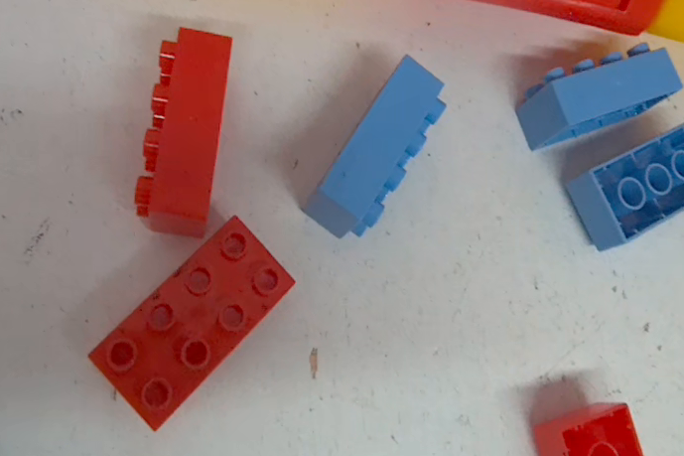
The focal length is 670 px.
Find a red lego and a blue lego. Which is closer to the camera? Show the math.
Red lego: at (213, 300), depth ~ 22.7 cm
Blue lego: at (591, 97), depth ~ 27.6 cm
Compare the depths: 22.7 < 27.6
Closer: red lego
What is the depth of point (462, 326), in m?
0.27
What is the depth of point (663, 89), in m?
0.29
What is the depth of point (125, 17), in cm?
26.6
